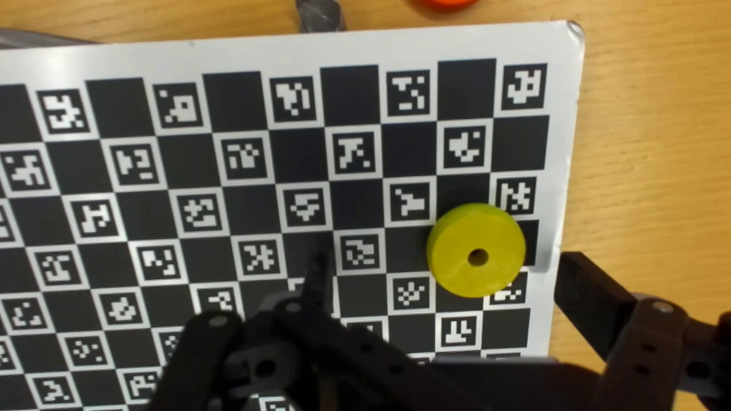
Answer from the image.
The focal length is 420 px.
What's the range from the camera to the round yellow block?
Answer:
15.3 centimetres.
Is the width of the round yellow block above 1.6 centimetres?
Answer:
Yes.
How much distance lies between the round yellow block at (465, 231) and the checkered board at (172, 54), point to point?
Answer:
11.8 centimetres.
